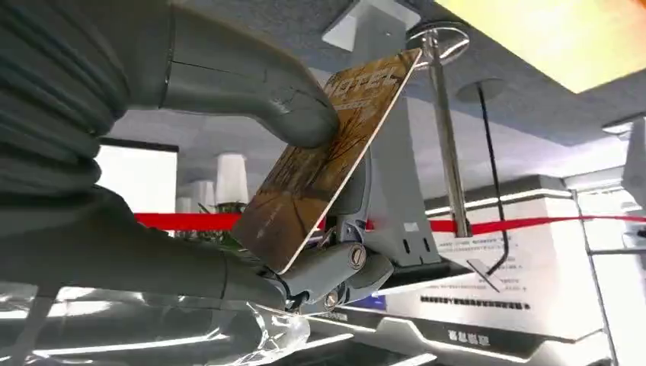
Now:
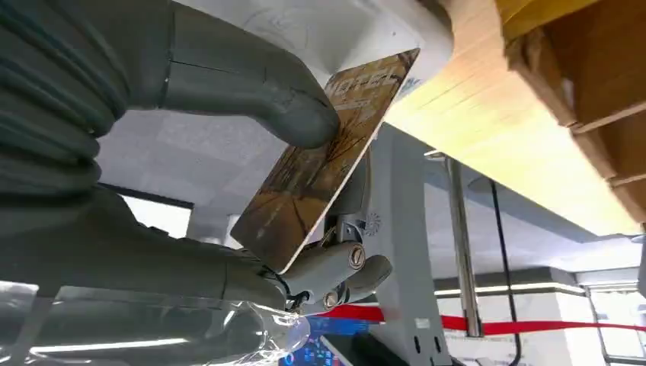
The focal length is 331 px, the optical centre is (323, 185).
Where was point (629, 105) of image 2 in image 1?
out of view
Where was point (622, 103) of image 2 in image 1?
out of view
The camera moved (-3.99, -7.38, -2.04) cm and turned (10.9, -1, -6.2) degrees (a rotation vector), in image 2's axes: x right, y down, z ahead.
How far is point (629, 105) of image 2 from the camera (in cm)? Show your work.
In image 1: out of view, so can't triangulate
Estimated depth ≈ 8.6 cm
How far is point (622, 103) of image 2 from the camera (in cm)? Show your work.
In image 1: out of view, so can't triangulate
Estimated depth ≈ 8.8 cm
